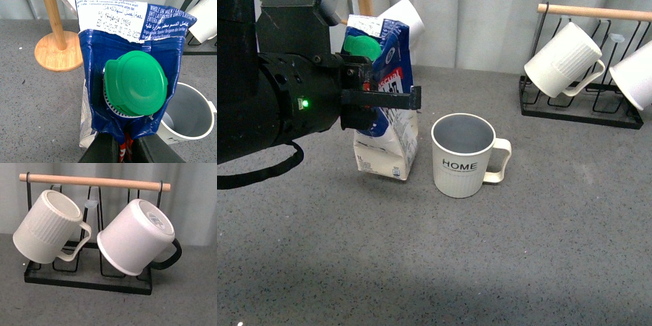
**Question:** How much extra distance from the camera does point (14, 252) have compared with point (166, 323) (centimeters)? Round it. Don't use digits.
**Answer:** thirteen centimetres

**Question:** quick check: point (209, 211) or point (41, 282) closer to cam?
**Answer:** point (41, 282)

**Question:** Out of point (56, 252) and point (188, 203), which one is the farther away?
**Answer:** point (188, 203)

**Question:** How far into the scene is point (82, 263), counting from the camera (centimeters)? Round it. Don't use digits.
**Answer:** sixty centimetres

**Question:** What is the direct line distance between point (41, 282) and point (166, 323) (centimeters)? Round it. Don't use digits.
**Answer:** twenty-two centimetres

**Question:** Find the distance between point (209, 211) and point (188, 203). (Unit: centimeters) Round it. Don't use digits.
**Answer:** five centimetres

